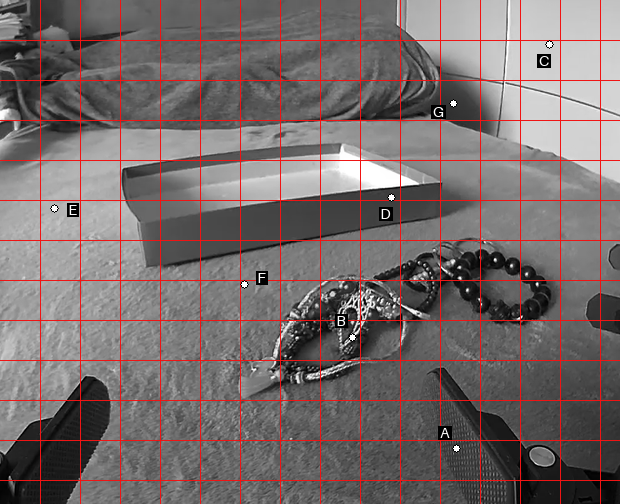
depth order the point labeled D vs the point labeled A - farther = point labeled D
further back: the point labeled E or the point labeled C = point labeled C
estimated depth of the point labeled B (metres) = 0.201
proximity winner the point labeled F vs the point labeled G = point labeled F
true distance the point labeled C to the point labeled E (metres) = 1.679
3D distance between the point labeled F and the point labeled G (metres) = 1.878
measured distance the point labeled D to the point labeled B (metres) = 0.177
